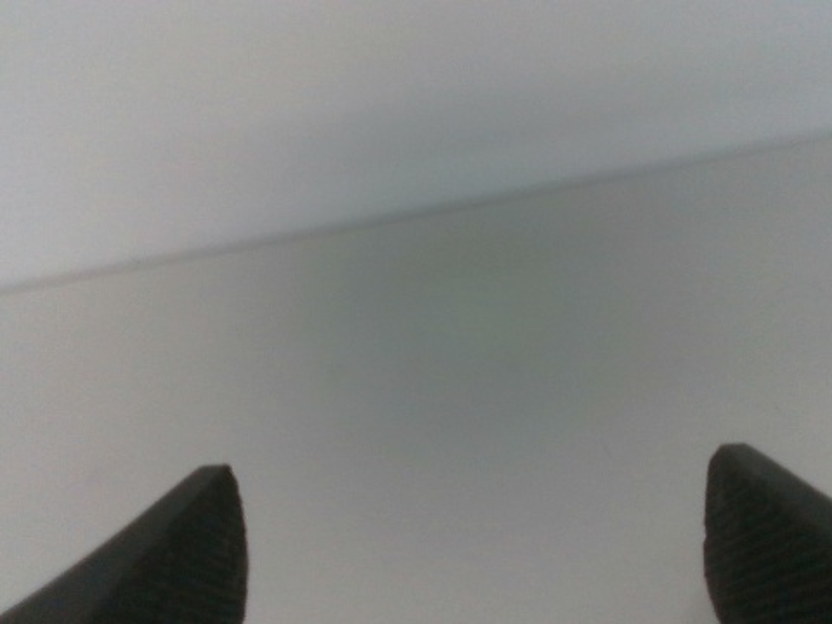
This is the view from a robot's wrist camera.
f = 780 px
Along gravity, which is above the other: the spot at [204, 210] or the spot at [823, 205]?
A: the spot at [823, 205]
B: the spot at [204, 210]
B
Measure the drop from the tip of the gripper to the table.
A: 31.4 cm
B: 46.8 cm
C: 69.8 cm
A
